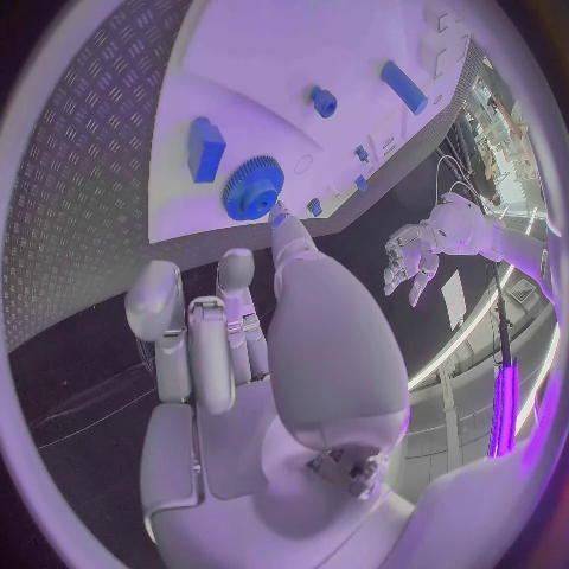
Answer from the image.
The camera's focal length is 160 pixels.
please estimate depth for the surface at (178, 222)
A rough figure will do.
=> ~12 centimetres
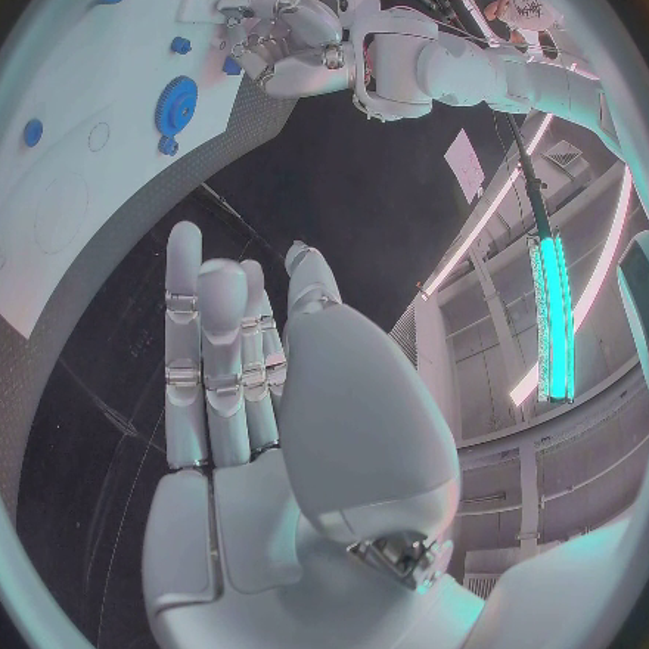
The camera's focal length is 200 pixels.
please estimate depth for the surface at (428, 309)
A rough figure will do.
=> ~244 centimetres
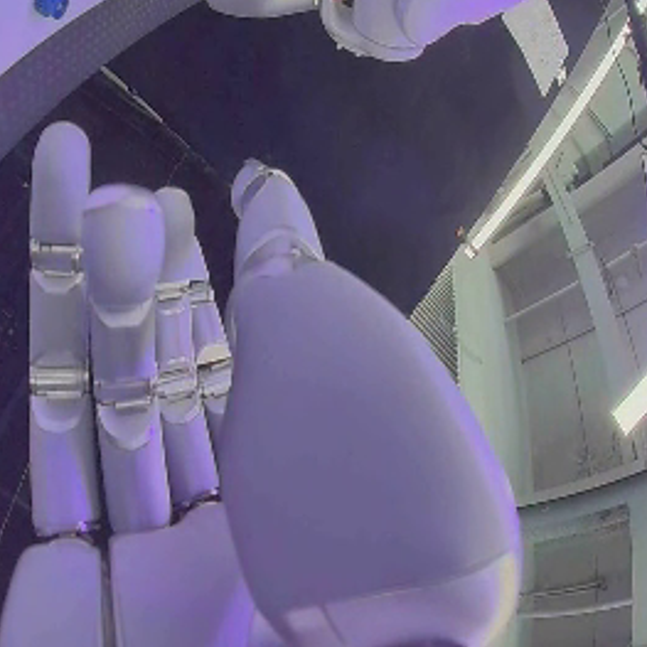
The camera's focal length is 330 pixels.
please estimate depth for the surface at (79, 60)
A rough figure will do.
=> ~25 centimetres
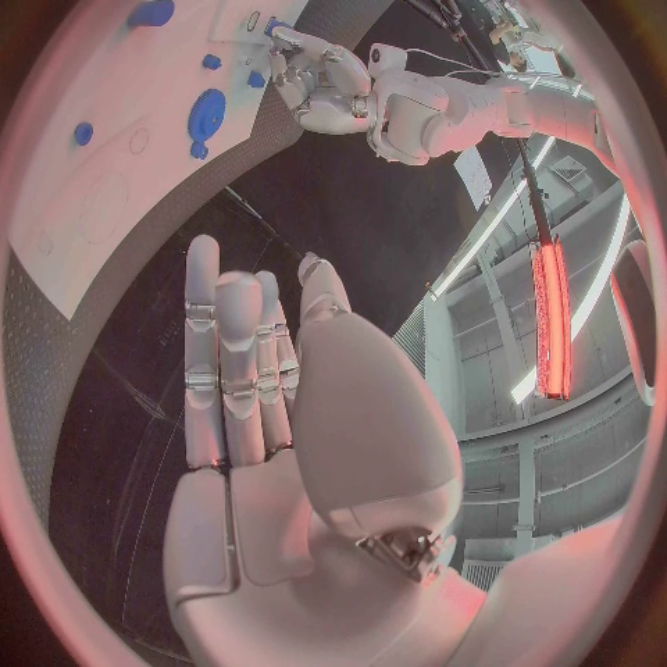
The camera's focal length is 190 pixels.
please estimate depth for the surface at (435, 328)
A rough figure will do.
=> ~217 centimetres
